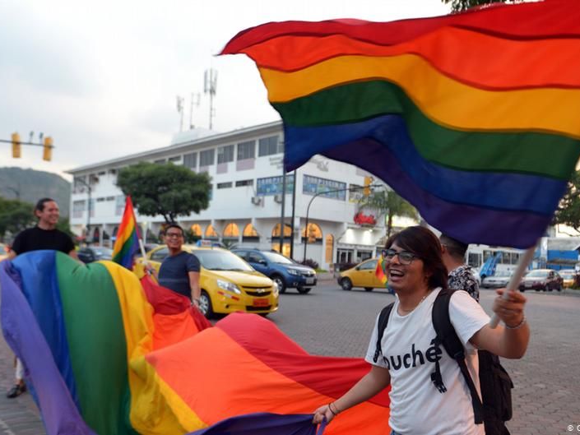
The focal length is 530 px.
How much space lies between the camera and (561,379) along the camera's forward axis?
7.32 m

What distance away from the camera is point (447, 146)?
2.10 m

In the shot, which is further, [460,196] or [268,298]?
[268,298]

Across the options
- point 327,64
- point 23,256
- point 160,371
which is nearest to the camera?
point 327,64

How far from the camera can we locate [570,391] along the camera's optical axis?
21.9 ft

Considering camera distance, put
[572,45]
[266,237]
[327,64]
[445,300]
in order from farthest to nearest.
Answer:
[266,237]
[327,64]
[445,300]
[572,45]

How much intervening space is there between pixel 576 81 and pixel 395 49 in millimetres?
890

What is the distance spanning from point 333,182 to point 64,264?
4196cm

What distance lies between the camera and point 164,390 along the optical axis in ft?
12.3

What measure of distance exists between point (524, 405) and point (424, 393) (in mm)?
4499

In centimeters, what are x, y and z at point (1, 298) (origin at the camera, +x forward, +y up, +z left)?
(483, -74, 264)

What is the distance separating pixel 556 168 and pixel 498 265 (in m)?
42.4

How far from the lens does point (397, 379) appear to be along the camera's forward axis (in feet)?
7.55

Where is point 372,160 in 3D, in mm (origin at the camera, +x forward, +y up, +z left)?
(2752, 295, -428)

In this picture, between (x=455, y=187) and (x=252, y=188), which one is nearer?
(x=455, y=187)

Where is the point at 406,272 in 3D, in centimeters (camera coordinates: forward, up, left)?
(226, -23, -49)

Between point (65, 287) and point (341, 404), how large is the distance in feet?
9.59

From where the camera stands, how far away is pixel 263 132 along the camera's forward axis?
4584 cm

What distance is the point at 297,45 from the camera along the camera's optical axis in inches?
112

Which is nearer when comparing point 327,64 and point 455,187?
point 455,187

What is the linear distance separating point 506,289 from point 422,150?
2.39 feet

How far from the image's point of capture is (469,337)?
2.00 meters

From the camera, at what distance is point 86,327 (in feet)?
13.8
